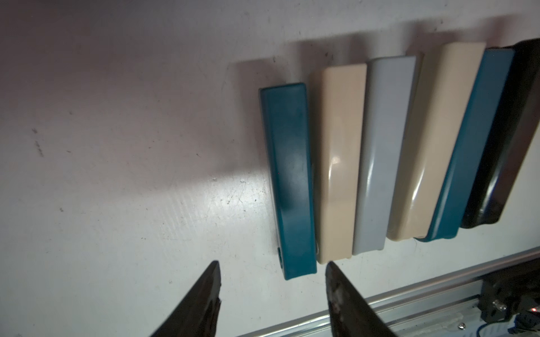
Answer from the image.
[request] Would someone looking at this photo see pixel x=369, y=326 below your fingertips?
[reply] Yes.
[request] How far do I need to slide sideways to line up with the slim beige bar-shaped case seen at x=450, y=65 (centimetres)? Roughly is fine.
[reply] Maybe 11 cm to the right.
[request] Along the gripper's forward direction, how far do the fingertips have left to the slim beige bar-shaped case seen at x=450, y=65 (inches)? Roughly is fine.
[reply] 3 in.
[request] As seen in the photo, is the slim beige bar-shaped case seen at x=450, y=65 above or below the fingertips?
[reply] The slim beige bar-shaped case seen at x=450, y=65 appears above the fingertips in the photo.
